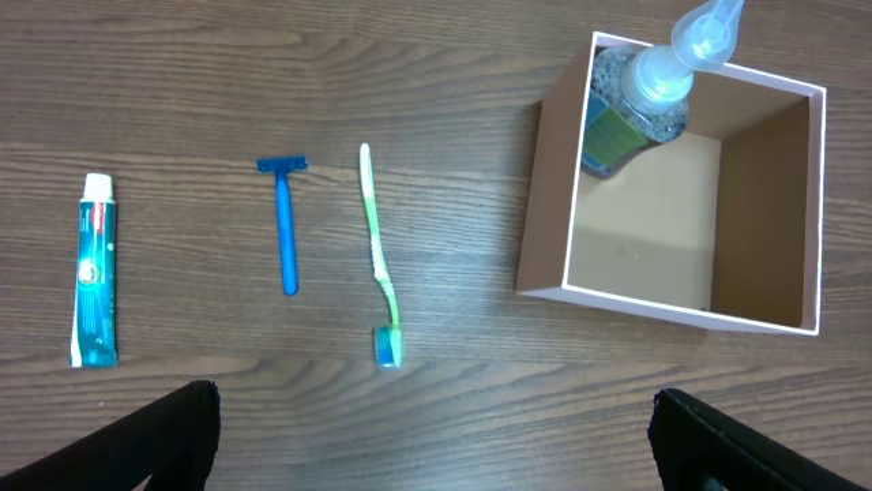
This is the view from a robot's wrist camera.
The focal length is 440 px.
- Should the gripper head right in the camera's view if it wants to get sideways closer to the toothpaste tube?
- no
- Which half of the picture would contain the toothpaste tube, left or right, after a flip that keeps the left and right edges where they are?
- left
